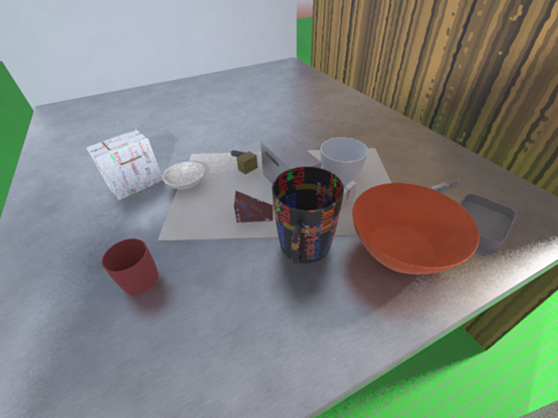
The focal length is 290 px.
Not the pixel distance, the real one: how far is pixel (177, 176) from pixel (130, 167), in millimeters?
around 90 millimetres

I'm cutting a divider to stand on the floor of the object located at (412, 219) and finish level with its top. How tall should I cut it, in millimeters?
around 61 millimetres

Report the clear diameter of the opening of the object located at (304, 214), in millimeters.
around 92 millimetres

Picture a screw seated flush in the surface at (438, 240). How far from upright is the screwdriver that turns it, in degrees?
around 54 degrees

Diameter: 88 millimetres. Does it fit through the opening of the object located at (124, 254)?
no

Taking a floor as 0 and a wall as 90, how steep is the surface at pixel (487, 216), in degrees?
around 0 degrees

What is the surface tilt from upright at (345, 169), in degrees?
around 7 degrees

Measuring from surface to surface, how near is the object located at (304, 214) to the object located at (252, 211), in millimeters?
around 32 millimetres

